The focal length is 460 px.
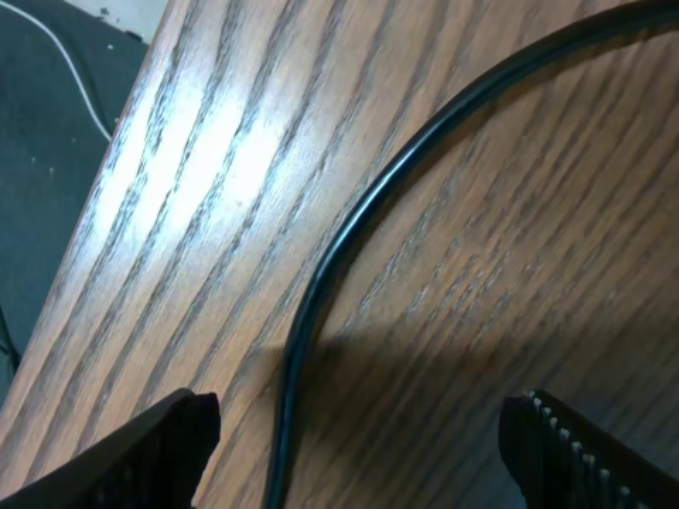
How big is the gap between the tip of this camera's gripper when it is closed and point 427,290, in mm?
32

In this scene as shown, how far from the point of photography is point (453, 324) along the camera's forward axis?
0.348 ft

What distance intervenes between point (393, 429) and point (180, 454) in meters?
0.051

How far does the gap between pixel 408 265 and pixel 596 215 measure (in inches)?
1.67

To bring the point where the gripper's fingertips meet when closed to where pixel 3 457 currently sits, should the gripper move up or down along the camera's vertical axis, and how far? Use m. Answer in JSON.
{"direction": "down", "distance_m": 0.021}

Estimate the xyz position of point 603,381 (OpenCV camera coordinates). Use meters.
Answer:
(0.062, 0.030, 0.104)

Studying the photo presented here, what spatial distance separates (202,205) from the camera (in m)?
0.108

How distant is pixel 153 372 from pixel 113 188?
46mm

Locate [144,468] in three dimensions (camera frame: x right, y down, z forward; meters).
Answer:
(-0.031, 0.034, 0.074)

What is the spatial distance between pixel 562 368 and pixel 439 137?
61 mm

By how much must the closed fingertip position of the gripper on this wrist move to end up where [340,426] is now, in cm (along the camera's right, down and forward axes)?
(-0.3, 0.9, 1.9)

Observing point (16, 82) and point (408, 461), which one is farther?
point (16, 82)

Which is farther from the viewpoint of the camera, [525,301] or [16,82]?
[16,82]

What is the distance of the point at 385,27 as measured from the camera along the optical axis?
9.6cm

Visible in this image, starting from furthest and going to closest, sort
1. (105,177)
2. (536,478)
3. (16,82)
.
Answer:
1. (16,82)
2. (105,177)
3. (536,478)

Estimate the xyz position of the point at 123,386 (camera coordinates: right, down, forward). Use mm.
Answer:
(-55, 34, 119)

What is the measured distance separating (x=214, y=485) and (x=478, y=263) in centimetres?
8.9

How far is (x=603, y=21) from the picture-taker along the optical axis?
0.295 feet

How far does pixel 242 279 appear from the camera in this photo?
4.33 inches

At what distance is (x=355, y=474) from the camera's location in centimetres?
11.7

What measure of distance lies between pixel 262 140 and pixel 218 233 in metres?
0.024

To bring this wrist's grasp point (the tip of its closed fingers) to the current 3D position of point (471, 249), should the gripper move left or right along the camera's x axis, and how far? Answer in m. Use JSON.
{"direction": "right", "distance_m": 0.026}

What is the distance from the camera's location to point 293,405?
11.3 centimetres

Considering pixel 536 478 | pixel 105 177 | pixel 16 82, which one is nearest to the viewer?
pixel 536 478

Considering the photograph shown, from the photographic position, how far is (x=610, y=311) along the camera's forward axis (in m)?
0.101

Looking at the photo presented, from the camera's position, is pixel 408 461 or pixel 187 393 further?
pixel 408 461

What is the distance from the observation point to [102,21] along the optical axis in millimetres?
526
